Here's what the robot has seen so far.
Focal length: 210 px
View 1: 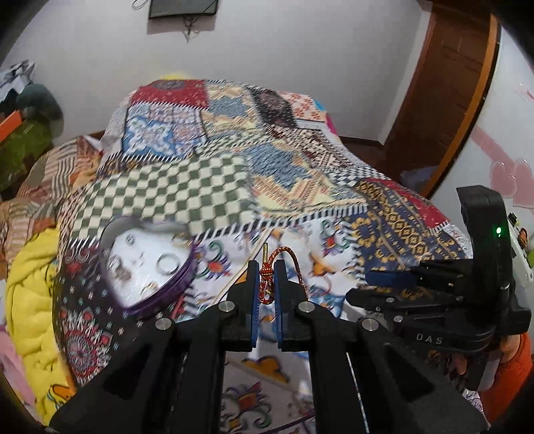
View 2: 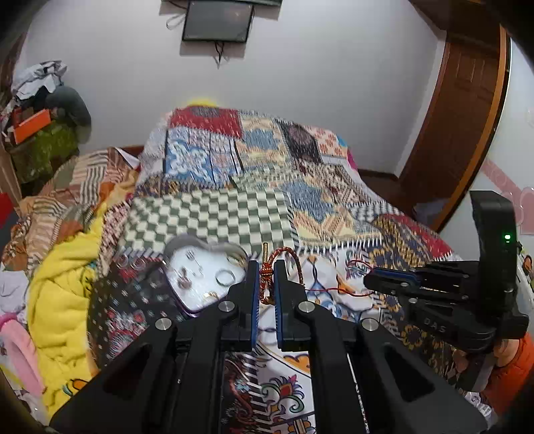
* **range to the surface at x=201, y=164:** 0.50 meters
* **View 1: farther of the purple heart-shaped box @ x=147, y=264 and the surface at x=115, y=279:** the purple heart-shaped box @ x=147, y=264
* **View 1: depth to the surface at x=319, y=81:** 1.32 meters
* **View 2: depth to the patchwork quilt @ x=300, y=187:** 0.38 meters
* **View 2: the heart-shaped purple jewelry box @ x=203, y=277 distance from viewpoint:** 0.21 meters
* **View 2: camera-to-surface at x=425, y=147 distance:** 1.54 meters
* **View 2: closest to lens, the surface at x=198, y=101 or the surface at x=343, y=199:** the surface at x=343, y=199
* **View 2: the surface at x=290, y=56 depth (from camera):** 1.06 meters
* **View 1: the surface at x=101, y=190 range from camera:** 0.20 meters
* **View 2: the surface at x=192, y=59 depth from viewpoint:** 0.94 meters
